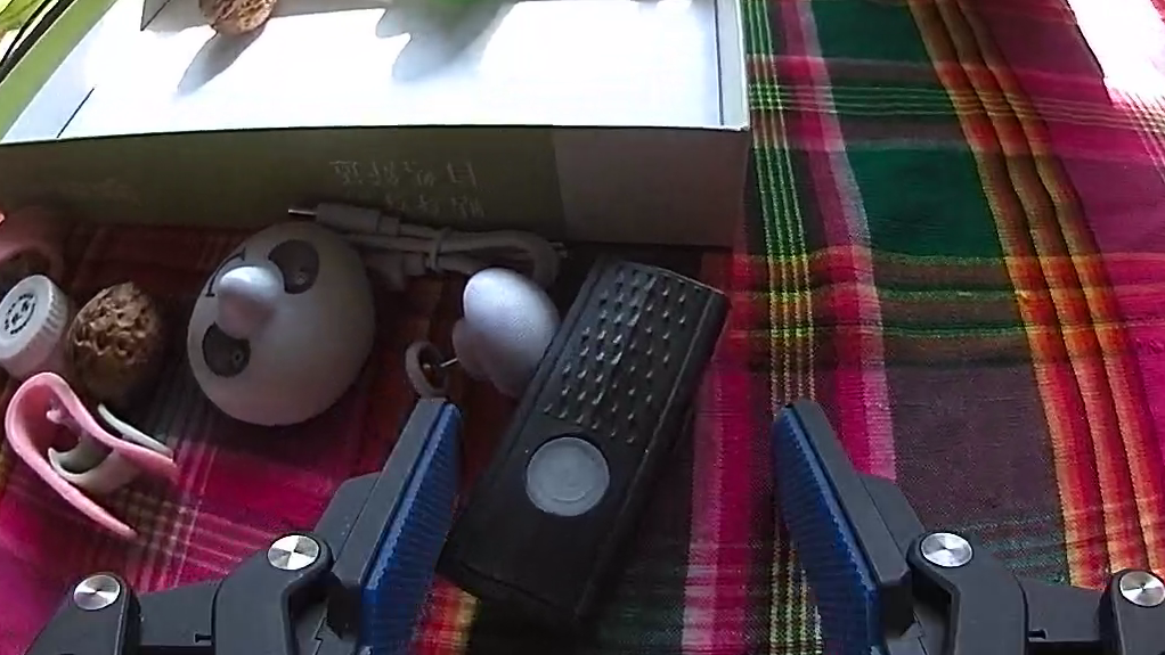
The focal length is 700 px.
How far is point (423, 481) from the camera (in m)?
0.095
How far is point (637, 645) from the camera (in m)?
0.105
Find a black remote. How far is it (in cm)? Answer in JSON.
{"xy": [544, 525], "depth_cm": 10.0}
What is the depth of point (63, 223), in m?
0.175
